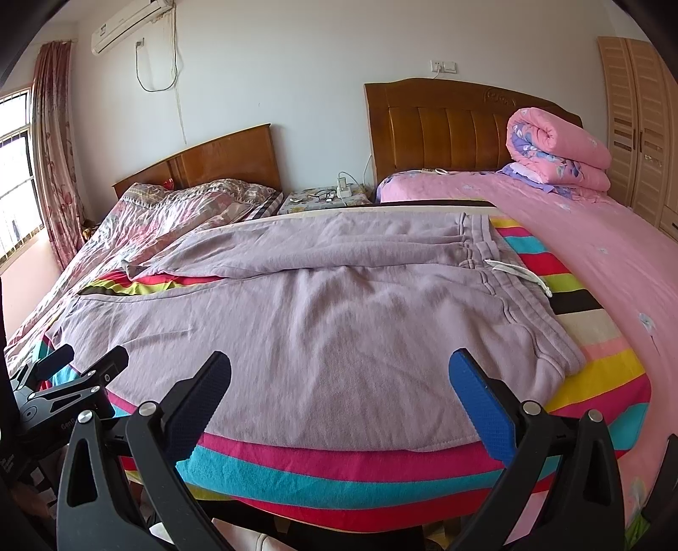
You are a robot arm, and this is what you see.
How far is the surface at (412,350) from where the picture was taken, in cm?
Approx. 26.8 centimeters.
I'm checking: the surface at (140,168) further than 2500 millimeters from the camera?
No.
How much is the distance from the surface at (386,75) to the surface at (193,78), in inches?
Approx. 49.5 inches.
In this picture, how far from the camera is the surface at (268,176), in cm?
Approx. 153.0 centimeters.
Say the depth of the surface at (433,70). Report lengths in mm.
Approx. 1147 millimeters.
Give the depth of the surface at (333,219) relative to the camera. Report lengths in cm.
Approx. 55.2 centimeters.
